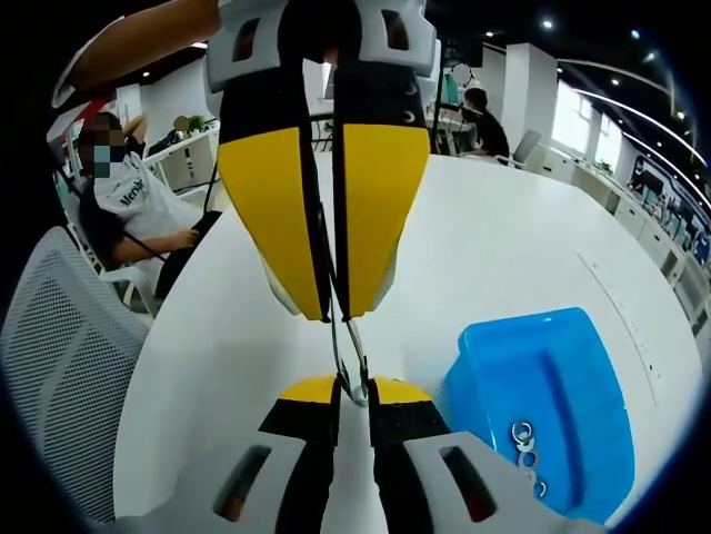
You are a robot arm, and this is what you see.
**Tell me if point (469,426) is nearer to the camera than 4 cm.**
no

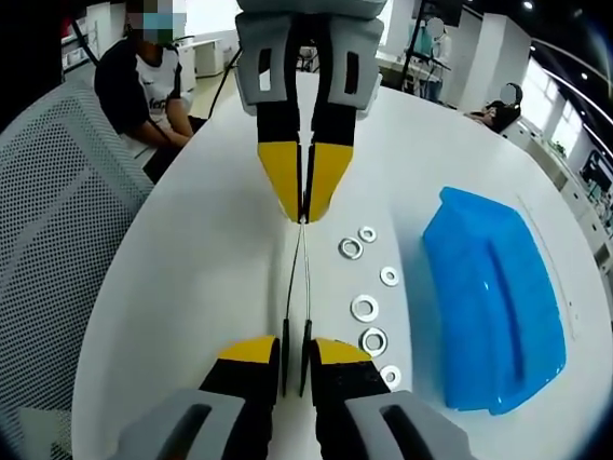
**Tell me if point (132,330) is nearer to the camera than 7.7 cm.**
no

